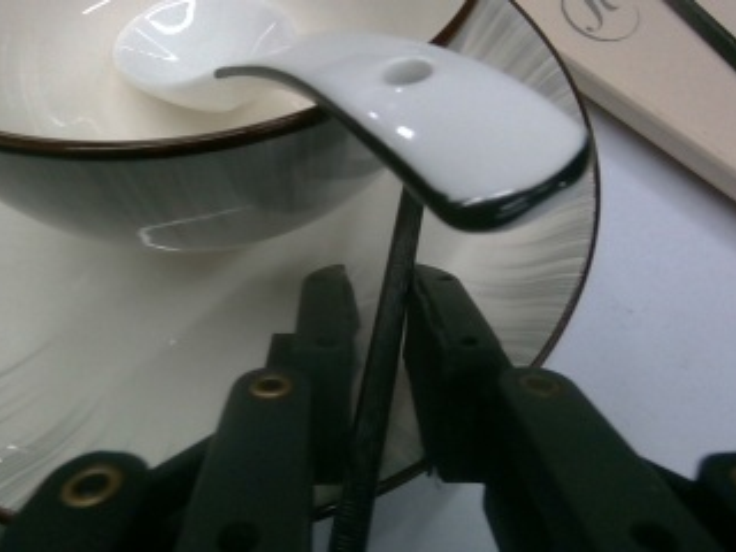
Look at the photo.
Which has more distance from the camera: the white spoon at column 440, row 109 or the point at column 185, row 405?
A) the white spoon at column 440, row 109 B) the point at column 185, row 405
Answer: B
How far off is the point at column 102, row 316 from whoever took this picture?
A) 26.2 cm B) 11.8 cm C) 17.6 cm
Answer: B
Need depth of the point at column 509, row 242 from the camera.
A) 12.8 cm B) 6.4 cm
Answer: A
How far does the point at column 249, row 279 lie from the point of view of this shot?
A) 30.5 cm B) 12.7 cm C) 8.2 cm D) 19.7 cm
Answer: B
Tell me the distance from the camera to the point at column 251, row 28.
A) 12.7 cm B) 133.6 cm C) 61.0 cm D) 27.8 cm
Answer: A
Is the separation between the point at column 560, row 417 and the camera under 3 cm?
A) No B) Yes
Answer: A
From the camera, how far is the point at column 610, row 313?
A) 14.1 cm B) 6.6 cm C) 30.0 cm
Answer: A
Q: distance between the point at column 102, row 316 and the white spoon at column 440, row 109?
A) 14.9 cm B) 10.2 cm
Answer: B
